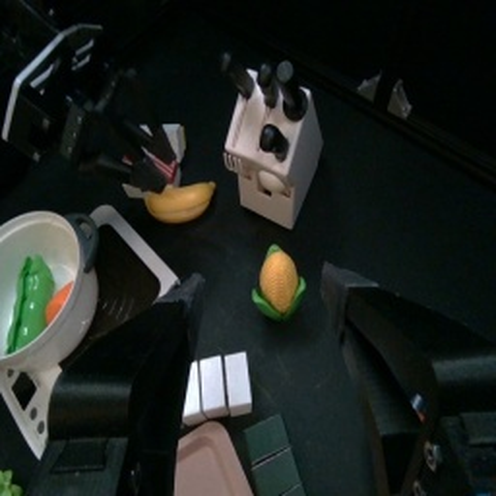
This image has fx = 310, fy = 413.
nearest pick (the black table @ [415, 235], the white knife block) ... the white knife block
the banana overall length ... 3.3in
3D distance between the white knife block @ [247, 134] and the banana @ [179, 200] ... 4.9in
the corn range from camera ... 11.6in
